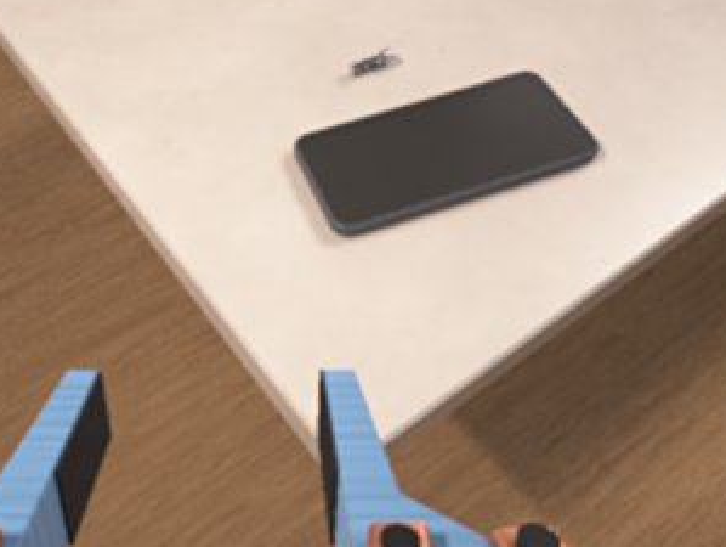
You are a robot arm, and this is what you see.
(1) Quick one: depth of the phone at pixel (440, 151)? Give it in cm.
Solution: 32.7 cm
(2) What distance separates point (338, 288) from the camera? Give it in cm.
Solution: 28.6 cm
(3) Please tell me the depth of the bolt at pixel (375, 61) as seen from the camera. Give it in cm.
Solution: 36.8 cm
(4) Which one is farther, camera-wise: point (324, 181) or point (613, 353)?
Solution: point (613, 353)
(5) Depth reading at point (688, 373)? Give it in cm.
Solution: 120.9 cm
(6) Relative to the camera, is point (227, 492) nearer than point (183, 229)?
Solution: nope
(7) Please estimate how far point (324, 181) lies from the bolt at pixel (375, 61). Give it in cm.
Solution: 9.6 cm
